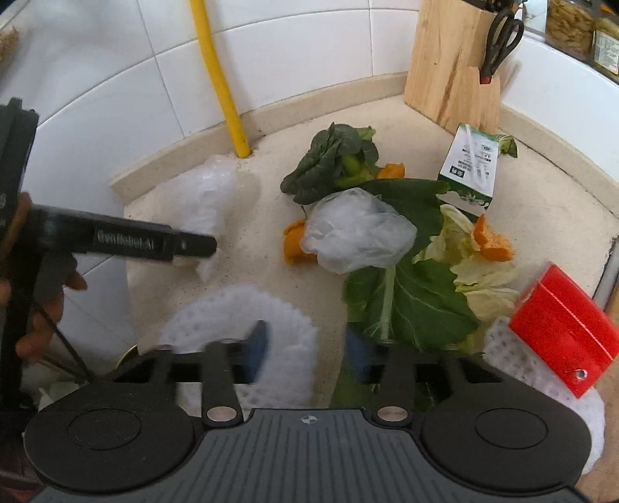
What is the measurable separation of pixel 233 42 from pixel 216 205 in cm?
22.9

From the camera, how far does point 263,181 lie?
1.063ft

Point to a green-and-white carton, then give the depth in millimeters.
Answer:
(470, 170), 236 millimeters

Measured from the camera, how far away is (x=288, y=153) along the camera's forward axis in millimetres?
357

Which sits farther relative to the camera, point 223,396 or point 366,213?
point 366,213

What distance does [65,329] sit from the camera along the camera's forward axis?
41.8 centimetres

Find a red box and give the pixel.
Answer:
(560, 328)

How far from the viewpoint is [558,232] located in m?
0.228

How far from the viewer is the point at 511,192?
0.270 meters

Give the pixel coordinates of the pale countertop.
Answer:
[542,201]

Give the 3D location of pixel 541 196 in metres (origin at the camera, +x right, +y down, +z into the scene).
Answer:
(0.284, -0.083, 0.263)

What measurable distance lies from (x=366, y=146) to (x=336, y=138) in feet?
0.151

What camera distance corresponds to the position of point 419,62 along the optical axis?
0.334m

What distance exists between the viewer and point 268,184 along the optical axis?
1.049 ft

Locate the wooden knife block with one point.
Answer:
[444, 69]

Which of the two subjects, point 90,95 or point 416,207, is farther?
point 90,95

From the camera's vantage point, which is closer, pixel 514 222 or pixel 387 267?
pixel 387 267

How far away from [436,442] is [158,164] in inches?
16.07

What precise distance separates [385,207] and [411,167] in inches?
5.87

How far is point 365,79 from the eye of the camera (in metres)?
0.408

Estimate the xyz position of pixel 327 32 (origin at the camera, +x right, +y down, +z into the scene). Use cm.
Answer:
(2.7, -34.4, 32.7)

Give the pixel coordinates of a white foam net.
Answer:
(239, 310)
